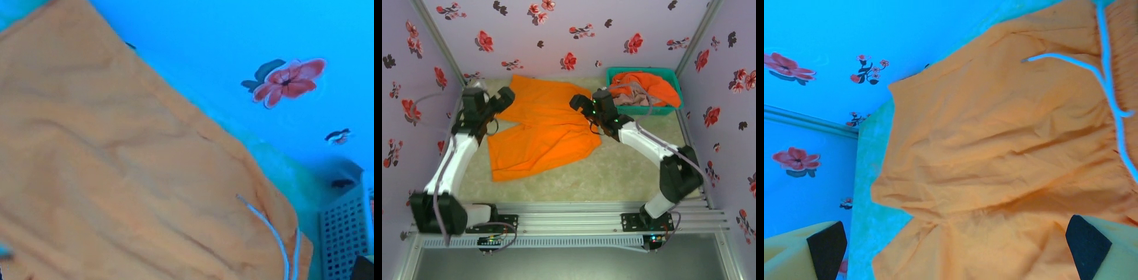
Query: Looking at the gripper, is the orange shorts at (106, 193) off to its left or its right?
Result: left
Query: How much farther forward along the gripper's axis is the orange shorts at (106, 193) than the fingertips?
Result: 0.244 m
